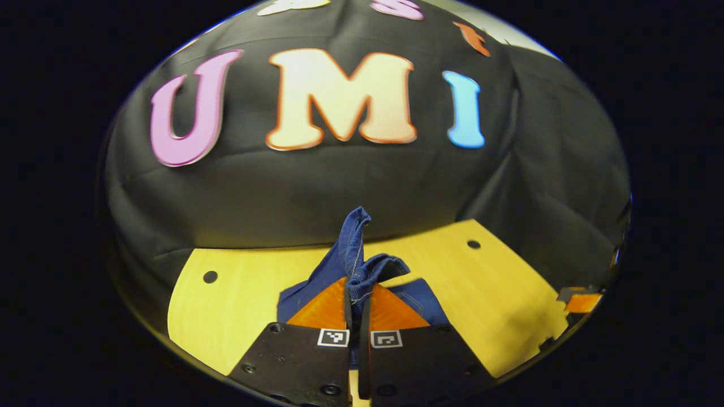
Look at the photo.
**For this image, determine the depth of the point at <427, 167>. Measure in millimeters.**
380 mm

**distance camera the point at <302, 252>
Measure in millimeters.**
408 mm

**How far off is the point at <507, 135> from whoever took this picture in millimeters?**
396 mm

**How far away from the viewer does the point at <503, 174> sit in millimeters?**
468 mm

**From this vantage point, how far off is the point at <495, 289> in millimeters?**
319 mm

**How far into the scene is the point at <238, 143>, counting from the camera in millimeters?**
247 mm

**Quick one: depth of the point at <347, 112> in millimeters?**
269 mm

